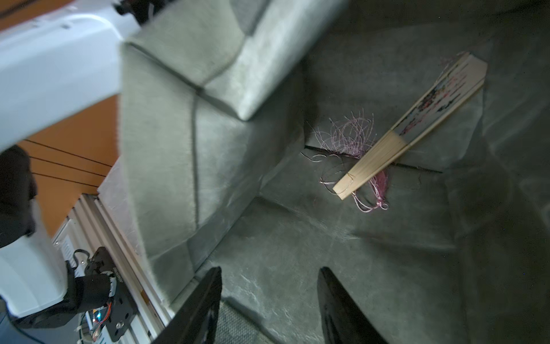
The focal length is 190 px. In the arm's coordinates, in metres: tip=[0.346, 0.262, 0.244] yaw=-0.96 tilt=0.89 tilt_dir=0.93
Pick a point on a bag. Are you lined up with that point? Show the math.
Bag: at (298, 262)
Where the gripper would land if lowered vertically: (314, 263)
Gap right in the picture ≈ -0.017 m
Gap up in the picture ≈ 0.001 m
Picture right, in the arm's axes = (cos(yaw), sin(yaw)) = (cos(-0.96), sin(-0.96)) = (0.574, -0.819)
Picture up, in the arm's axes = (-sin(yaw), cos(yaw)) = (0.819, 0.574)
Move = gap right · picture right + gap up · picture up = -0.017 · (0.574, -0.819) + 0.001 · (0.819, 0.574) = (-0.009, 0.014) m
Target = tip + move = (0.346, 0.262) + (-0.009, 0.014) = (0.337, 0.276) m
Distance to move = √((-0.009)² + 0.014²) = 0.017 m
Lined up (within 0.02 m)? 0.017 < 0.02, so yes
